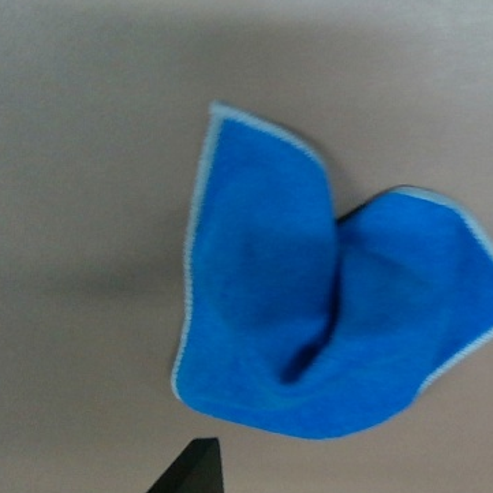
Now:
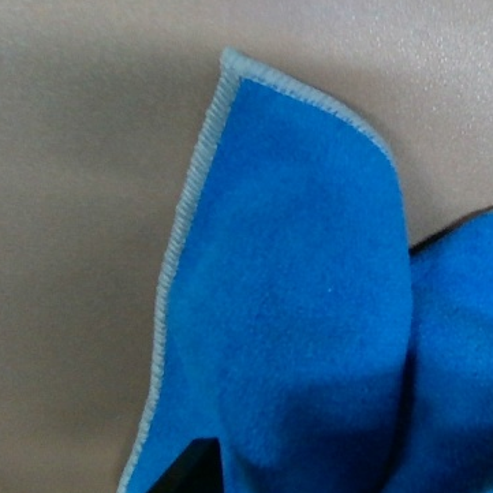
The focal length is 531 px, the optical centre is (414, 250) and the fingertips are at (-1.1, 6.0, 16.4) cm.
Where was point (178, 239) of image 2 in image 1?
[194, 220]
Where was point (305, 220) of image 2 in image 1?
[266, 206]
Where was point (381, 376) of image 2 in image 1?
[315, 295]
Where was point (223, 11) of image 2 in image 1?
[208, 77]
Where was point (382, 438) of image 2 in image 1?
[318, 331]
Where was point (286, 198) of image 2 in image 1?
[255, 193]
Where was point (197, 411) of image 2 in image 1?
[213, 324]
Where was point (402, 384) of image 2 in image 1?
[331, 300]
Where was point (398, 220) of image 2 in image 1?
[325, 202]
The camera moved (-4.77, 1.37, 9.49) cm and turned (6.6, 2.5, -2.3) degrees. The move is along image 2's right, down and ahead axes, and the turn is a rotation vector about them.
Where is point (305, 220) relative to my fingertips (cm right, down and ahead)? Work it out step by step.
Match in image 1: (266, 206)
Lens distortion: small
Corrected for the turn = (266, 206) rotated by (-6.6, -2.5, 2.3) degrees = (242, 261)
Parallax in x = 242 - 305 = -63 px
Pixels from centre = 242 - 414 = -172 px
Depth = (focal length * move right - pixels from centre * move ahead) / parallax = (531 * (-4.77) - (-172) * 9.49) / (-63) = (-2532.87 - (-1632.28)) / (-63) = -900.59 / (-63) = 14.3 cm
Right of the camera = (x - centre x) * depth / focal length = (305 - 414) * 14.3 / 531 = -2.9 cm
Down from the camera = (y - centre y) * depth / focal length = (220 - 250) * 14.3 / 531 = -0.8 cm
Offset = (right, down, depth) - fingertips = (-2.9, -0.8, 14.3) - (-1.1, 6.0, 16.4) = (-1.8, -6.8, -2.1) cm
Between the fingers? no
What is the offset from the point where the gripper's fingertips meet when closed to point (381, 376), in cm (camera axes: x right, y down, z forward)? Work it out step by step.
Match in image 1: (315, 295)
Lens distortion: small
Corrected for the turn = (315, 295) rotated by (-6.6, -2.5, 2.3) degrees = (286, 354)
Parallax in x = 286 - 381 = -95 px
Pixels from centre = 286 - 414 = -128 px
Depth = (focal length * move right - pixels from centre * move ahead) / parallax = (531 * (-4.77) - (-128) * 9.49) / (-95) = (-2532.87 - (-1214.72)) / (-95) = -1318.15 / (-95) = 13.9 cm
Right of the camera = (x - centre x) * depth / focal length = (381 - 414) * 13.9 / 531 = -0.9 cm
Down from the camera = (y - centre y) * depth / focal length = (376 - 250) * 13.9 / 531 = 3.3 cm
Offset = (right, down, depth) - fingertips = (-0.9, 3.3, 13.9) - (-1.1, 6.0, 16.4) = (0.2, -2.7, -2.5) cm
Between the fingers? no
